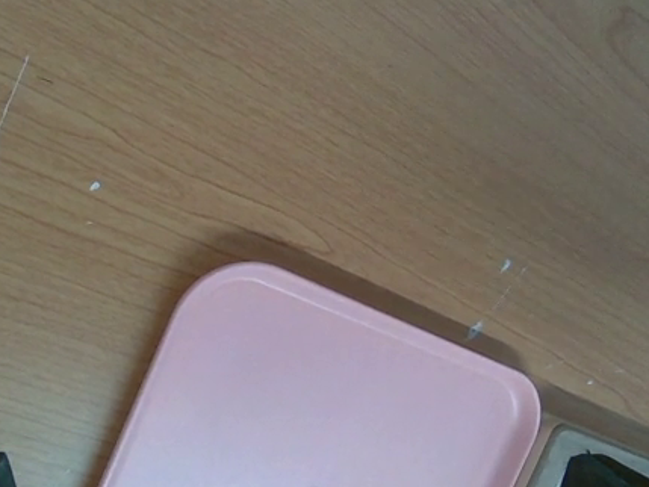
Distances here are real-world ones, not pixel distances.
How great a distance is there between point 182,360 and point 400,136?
0.469 feet

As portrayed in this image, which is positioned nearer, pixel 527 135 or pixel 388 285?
pixel 388 285

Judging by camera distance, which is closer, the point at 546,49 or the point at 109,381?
the point at 109,381

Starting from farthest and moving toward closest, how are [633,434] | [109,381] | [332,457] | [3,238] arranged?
[633,434], [332,457], [109,381], [3,238]

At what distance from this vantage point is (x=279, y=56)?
25.2 centimetres

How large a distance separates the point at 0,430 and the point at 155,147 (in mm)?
129

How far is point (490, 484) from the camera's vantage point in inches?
13.22

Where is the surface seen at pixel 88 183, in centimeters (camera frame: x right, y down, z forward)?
(-9.2, -2.3, 22.6)

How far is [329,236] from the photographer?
0.275 metres

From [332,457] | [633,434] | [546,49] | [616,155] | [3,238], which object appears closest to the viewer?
[3,238]

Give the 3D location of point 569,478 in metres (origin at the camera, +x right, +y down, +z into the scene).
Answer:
(0.038, 0.037, 0.093)

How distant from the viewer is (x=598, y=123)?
335 millimetres

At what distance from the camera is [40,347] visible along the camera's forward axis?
8.88 inches

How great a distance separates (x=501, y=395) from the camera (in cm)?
33.1

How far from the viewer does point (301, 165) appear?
0.865ft

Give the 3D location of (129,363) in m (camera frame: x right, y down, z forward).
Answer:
(-0.082, 0.051, 0.242)

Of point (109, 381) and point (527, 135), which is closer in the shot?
point (109, 381)

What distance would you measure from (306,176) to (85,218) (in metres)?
0.096

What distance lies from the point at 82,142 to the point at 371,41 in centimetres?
13.2

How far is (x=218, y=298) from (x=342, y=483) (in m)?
0.121

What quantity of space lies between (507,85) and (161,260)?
19.1cm

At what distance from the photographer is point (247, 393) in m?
0.265

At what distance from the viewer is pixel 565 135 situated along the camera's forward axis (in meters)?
0.326
